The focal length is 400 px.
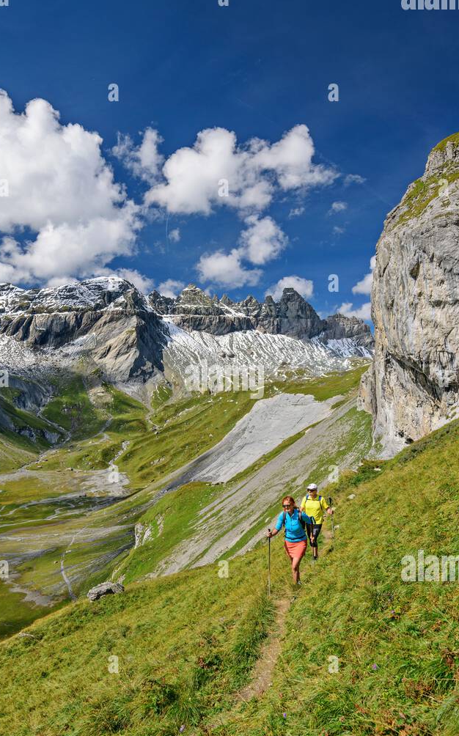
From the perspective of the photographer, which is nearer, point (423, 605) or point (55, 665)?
point (423, 605)

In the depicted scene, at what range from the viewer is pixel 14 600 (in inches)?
2730

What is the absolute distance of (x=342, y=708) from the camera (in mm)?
6369

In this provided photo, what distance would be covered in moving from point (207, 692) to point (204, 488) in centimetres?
6404

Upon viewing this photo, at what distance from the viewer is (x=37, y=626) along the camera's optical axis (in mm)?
24376

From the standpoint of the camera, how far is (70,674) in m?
15.5

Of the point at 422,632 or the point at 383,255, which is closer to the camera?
the point at 422,632

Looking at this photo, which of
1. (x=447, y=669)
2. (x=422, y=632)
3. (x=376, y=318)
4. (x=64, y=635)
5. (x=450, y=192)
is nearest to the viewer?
(x=447, y=669)

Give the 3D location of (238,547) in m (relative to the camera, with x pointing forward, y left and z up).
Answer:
(41.16, -0.98, -19.51)

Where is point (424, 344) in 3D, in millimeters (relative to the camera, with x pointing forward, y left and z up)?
(51296, -24291, 2431)

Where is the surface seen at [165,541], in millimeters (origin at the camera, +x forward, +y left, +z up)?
(56798, 9492, -25960)

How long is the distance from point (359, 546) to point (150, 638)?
9.97 meters

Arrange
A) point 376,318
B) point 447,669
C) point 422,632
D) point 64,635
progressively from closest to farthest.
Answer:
point 447,669
point 422,632
point 64,635
point 376,318

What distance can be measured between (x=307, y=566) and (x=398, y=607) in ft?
22.0

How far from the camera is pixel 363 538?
15.3 m

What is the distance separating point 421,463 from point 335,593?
38.4 ft

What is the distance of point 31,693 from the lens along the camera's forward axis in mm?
15393

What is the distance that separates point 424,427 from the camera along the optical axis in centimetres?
5386

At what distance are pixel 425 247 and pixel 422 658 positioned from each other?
52906mm

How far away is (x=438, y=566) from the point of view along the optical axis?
10471 mm

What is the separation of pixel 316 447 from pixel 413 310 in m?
29.6

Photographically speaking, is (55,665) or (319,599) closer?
(319,599)

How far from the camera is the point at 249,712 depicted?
7.52 metres
